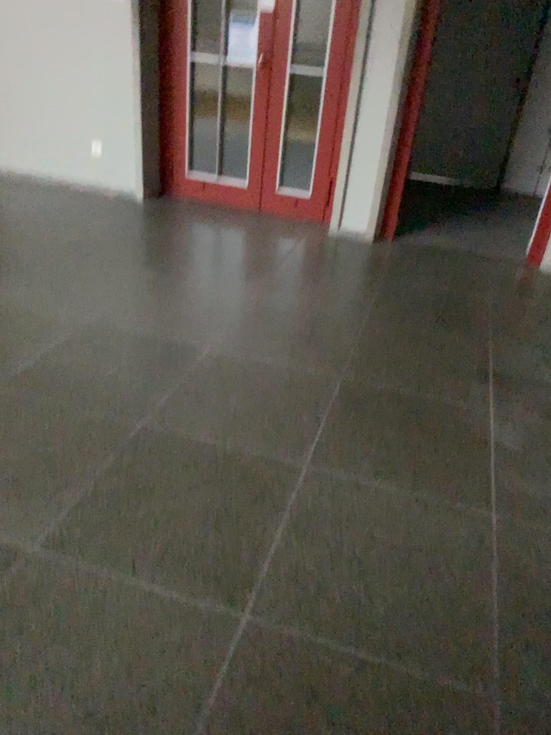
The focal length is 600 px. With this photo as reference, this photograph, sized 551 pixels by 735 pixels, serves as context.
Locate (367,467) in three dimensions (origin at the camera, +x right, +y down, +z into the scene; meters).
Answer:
(0.35, 0.40, 2.26)

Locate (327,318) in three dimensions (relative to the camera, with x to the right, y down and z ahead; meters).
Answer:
(0.29, -0.22, 3.30)

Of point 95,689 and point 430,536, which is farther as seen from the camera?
point 430,536

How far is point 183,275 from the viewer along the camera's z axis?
3.64 metres

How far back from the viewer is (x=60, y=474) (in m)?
2.08

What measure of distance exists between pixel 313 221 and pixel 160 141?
1.40 m

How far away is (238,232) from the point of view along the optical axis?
14.6 feet

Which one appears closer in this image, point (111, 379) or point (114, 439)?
point (114, 439)

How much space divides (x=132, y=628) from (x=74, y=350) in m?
1.51

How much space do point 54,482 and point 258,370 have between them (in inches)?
41.4

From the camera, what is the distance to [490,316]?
3.54 meters

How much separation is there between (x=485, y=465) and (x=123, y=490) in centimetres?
136

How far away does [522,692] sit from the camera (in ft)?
5.06

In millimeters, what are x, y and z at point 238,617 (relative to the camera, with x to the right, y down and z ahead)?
(-100, 708, 1662)

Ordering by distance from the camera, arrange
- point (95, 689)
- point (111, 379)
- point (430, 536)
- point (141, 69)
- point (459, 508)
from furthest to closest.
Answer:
point (141, 69), point (111, 379), point (459, 508), point (430, 536), point (95, 689)

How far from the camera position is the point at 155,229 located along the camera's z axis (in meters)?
4.31

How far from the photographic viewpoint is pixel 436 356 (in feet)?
10.0

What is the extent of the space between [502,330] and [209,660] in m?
2.51

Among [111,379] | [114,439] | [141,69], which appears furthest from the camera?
[141,69]

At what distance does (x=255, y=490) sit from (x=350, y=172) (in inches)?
122

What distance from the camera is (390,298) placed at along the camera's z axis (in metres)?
3.62

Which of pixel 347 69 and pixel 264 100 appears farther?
pixel 264 100

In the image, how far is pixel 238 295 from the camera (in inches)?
136
